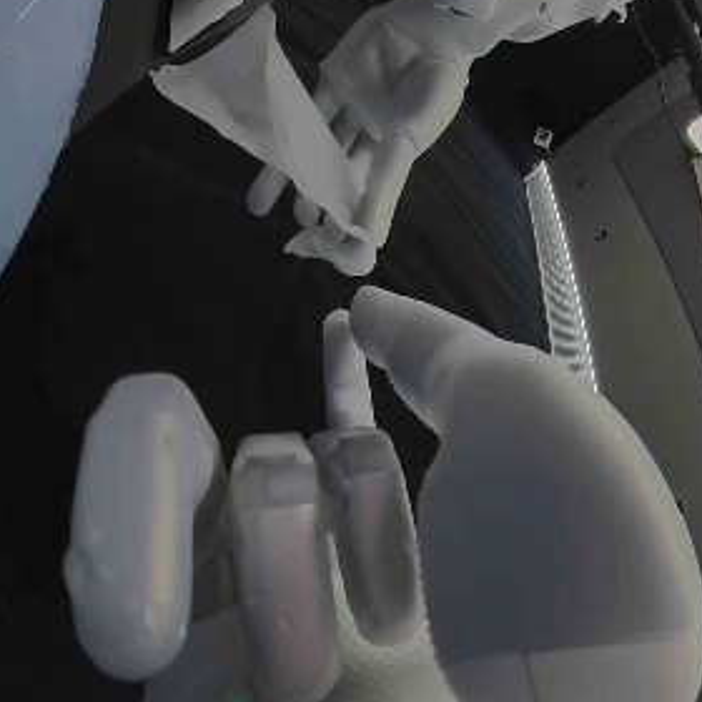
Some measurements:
Q: Estimate the distance from the camera to point (597,344).
(a) 207 cm (b) 58 cm (c) 88 cm (d) 135 cm
A: (d)
Q: What depth does the camera see point (633,407) at?
(a) 200 cm (b) 109 cm
A: (b)
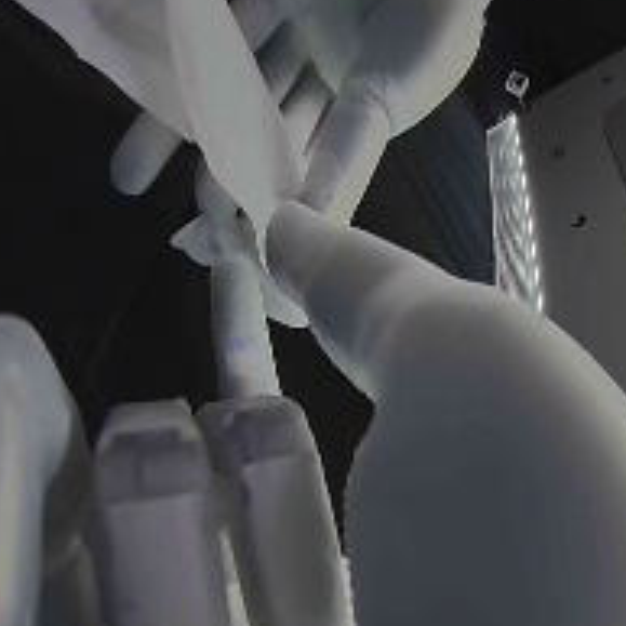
Q: Estimate the distance from the camera to point (342,416).
(a) 34 cm (b) 90 cm (c) 56 cm
A: (b)
Q: What depth does the camera see point (591,124) at?
(a) 199 cm (b) 114 cm (c) 66 cm (d) 38 cm
A: (a)
